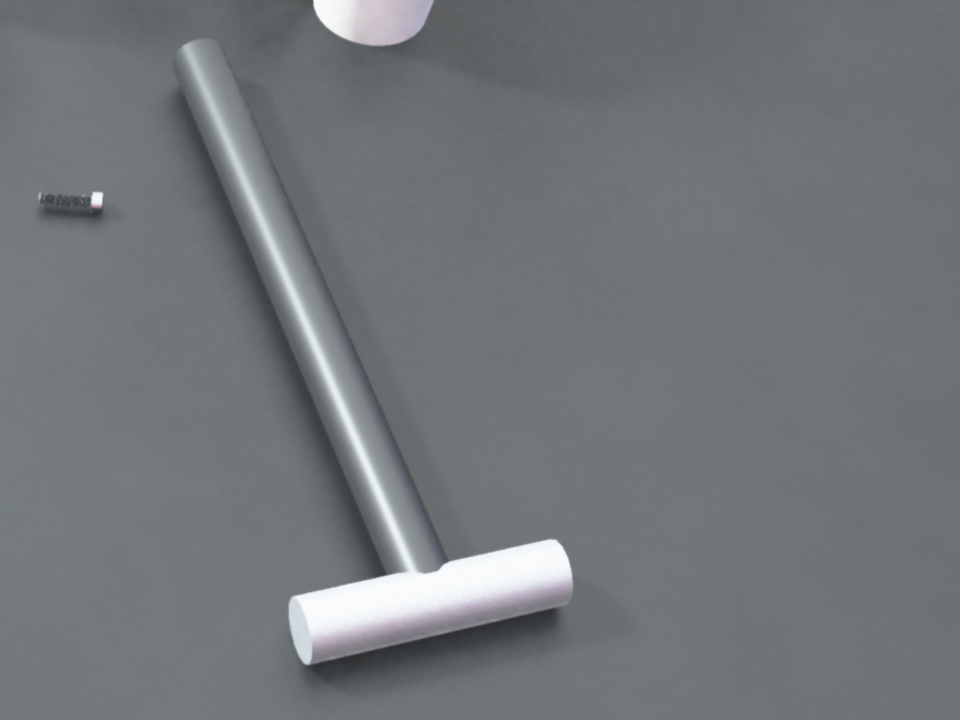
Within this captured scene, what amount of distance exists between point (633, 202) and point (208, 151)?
0.198 m

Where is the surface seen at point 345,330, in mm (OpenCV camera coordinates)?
(-57, -12, 1092)

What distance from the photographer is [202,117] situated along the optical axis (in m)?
1.162

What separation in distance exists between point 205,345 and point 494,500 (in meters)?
0.142

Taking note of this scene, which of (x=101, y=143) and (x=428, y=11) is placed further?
(x=428, y=11)

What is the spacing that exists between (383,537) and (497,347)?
0.438ft

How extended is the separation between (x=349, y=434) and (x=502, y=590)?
0.095 meters

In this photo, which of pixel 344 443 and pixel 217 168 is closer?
pixel 344 443

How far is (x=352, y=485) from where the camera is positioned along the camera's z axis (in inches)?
41.28

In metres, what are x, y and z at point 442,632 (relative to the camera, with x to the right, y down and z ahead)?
(-0.015, 0.107, 1.016)

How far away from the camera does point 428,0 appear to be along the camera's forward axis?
122.7cm

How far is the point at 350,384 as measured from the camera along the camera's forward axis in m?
1.068

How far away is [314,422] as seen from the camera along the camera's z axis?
108.4 cm

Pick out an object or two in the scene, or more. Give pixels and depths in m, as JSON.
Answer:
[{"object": "hammer", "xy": [352, 419], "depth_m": 1.057}]

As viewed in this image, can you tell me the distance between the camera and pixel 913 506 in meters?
1.108

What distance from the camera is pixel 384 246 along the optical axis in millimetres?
1155

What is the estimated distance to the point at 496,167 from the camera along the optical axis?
1198 millimetres

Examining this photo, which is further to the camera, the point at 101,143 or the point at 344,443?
the point at 101,143
